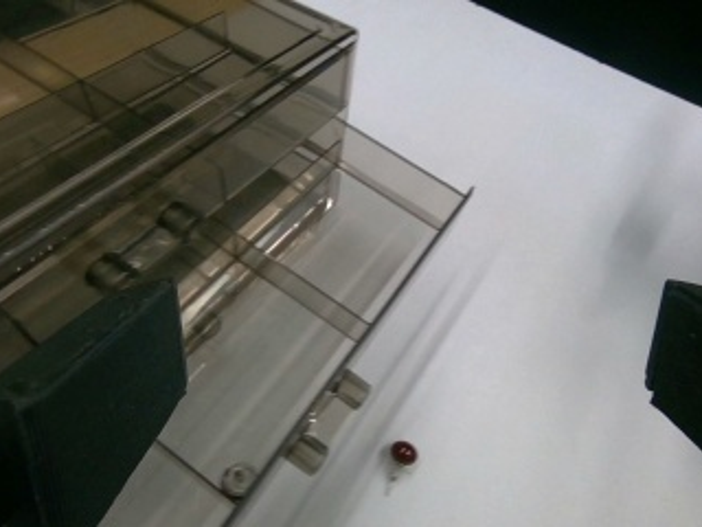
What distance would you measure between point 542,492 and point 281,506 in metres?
0.11

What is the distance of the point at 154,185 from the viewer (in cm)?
13.6

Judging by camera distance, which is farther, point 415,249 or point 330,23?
point 415,249

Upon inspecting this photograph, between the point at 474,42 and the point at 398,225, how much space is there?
218 mm

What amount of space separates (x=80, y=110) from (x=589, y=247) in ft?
0.88

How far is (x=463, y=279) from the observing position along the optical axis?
255 millimetres

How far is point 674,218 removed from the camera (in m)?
0.30

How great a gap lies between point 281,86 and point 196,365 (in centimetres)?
12.3

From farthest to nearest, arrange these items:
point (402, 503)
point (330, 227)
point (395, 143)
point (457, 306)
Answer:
point (395, 143) → point (330, 227) → point (457, 306) → point (402, 503)

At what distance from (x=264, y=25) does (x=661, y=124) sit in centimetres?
31.9

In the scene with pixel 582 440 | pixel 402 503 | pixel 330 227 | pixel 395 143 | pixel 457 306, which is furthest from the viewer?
pixel 395 143

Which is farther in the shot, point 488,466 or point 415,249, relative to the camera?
point 415,249

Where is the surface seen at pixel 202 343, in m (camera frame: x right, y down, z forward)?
(-0.062, 0.034, 0.203)

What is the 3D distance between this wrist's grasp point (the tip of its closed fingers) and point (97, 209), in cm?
8.4

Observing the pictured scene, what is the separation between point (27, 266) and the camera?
0.12 meters

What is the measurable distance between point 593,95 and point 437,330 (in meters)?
0.26

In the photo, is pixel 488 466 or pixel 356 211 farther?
pixel 356 211

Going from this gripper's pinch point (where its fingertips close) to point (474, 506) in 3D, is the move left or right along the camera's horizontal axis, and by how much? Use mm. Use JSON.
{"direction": "right", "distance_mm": 36}

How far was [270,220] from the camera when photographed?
0.21 m

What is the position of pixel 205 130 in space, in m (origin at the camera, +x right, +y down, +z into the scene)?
(-0.044, -0.040, 0.146)

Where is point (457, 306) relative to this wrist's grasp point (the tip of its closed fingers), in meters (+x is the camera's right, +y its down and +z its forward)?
(0.040, 0.015, 0.132)

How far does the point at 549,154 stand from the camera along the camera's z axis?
323 millimetres

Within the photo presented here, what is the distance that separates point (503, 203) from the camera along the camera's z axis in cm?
29.1

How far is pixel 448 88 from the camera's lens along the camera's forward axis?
35.2cm

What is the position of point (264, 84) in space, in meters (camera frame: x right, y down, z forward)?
(-0.029, -0.060, 0.161)

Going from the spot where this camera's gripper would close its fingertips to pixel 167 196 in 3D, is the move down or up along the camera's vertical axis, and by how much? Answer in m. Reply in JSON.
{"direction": "up", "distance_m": 0.027}

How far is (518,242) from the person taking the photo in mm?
274
